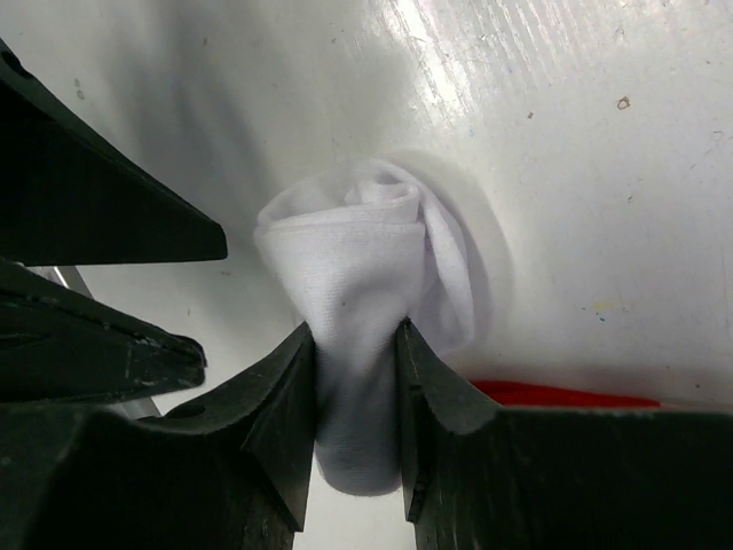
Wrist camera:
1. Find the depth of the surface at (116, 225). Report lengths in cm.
15 centimetres.
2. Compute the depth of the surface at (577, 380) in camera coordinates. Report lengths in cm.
15 centimetres.
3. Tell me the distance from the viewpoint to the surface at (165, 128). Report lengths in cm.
19 centimetres.
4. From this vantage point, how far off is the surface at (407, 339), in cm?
12 centimetres.
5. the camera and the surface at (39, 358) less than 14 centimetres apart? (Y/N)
Y.
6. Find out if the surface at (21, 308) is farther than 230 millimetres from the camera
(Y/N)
N.
